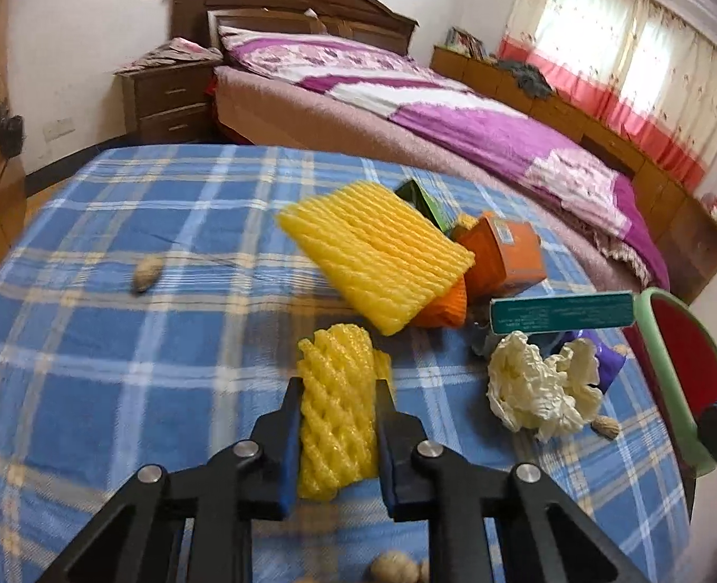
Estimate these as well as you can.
- Report the depth value at pixel (299,447). Give it in cm.
- About 8.1 cm.
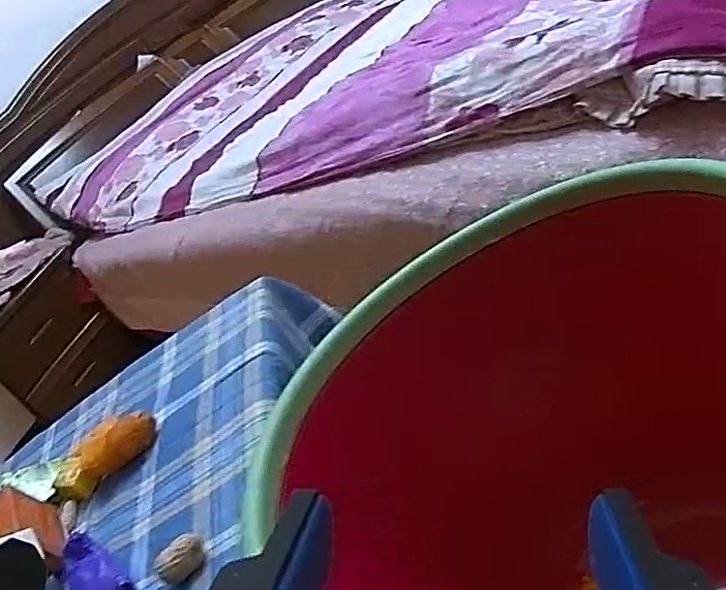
- Report the depth value at pixel (164,540). Give it in cm.
- About 30.9 cm.
